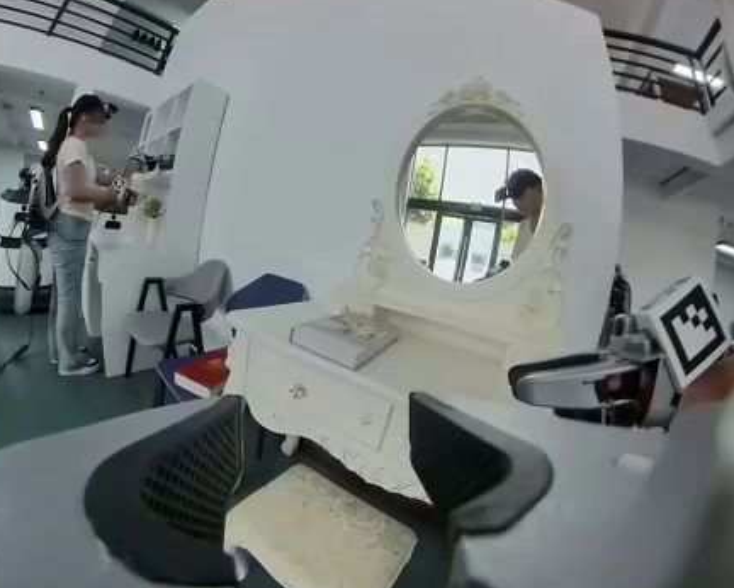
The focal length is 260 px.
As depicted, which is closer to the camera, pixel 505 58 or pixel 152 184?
pixel 505 58

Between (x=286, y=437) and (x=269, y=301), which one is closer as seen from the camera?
(x=269, y=301)

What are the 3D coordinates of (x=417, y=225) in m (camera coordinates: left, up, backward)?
(-0.174, 0.232, -0.855)

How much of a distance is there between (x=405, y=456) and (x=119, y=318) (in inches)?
62.53

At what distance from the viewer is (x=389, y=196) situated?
83.7cm

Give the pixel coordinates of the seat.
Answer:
(318,539)

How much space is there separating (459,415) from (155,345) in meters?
1.301

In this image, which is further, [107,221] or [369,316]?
[107,221]

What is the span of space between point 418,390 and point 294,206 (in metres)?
0.906

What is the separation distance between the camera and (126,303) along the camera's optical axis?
3.560ft

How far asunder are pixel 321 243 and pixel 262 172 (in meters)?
0.554

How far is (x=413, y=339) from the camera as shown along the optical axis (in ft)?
2.498

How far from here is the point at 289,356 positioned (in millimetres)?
537

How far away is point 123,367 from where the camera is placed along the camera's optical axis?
1.120 m

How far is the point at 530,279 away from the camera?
2.251ft

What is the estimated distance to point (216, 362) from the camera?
0.871m

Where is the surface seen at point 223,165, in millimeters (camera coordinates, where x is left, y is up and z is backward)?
(863, 780, -1289)

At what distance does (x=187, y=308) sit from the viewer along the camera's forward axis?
0.989 m
